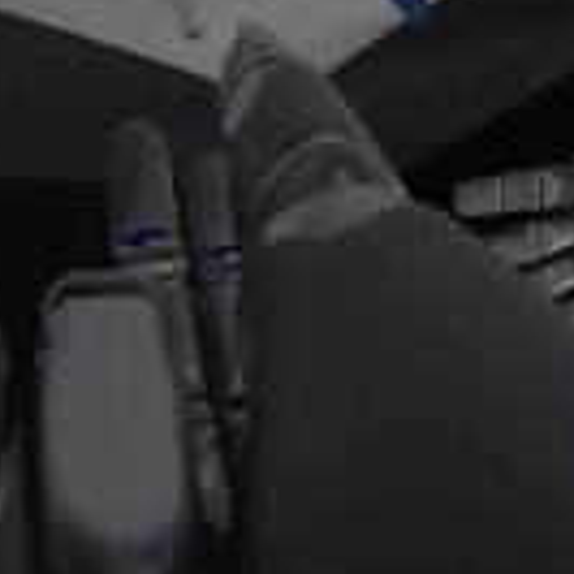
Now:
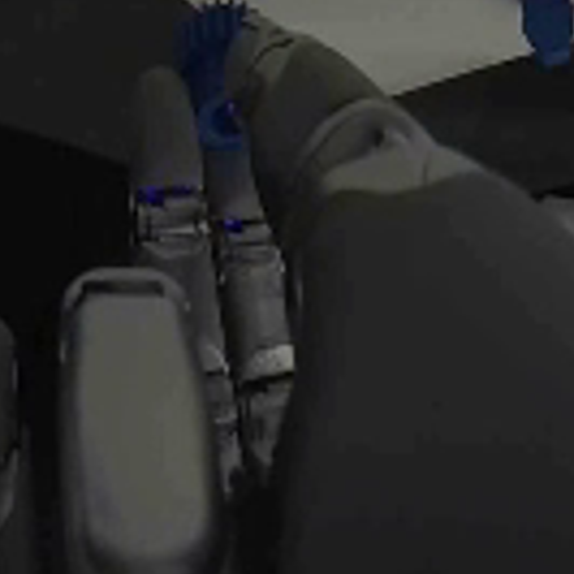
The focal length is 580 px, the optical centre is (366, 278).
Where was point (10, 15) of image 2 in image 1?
[46, 103]
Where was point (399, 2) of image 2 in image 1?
[299, 12]
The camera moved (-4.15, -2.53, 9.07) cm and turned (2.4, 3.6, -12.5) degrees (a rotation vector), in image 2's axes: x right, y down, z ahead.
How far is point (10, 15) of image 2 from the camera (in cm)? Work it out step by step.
Same point in image 1: (46, 103)
Lens distortion: too large to triangulate
Depth ≈ 15.4 cm
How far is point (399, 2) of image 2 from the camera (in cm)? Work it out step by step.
Same point in image 1: (299, 12)
Lens distortion: too large to triangulate
Depth ≈ 20.5 cm
